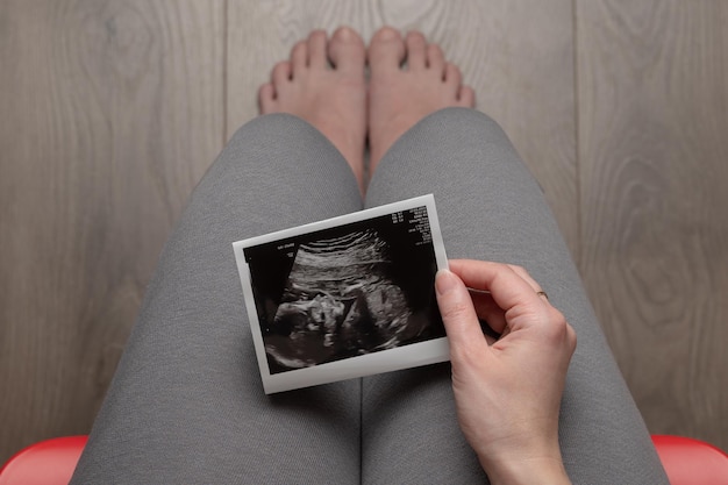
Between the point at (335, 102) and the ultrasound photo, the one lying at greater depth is the point at (335, 102).
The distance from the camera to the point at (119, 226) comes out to 0.765 m.
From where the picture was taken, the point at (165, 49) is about 0.779 m away.
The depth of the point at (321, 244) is 0.521 m.
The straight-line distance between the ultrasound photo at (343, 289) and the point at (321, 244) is 0.027 m.
